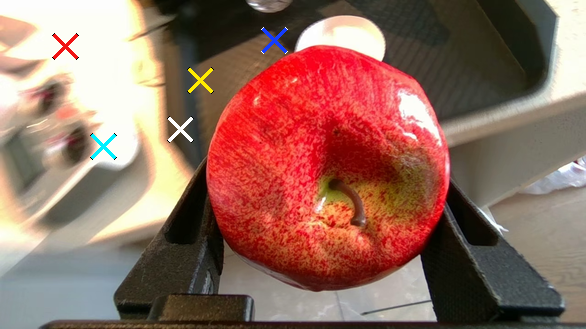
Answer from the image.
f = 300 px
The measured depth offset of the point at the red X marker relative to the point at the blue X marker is 9.5 centimeters.
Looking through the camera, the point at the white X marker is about 35.5 centimeters away.
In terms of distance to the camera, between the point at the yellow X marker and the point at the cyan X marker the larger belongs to the point at the yellow X marker.
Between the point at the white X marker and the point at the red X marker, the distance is 34.9 centimeters.
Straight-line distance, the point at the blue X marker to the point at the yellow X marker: 11.9 centimeters.
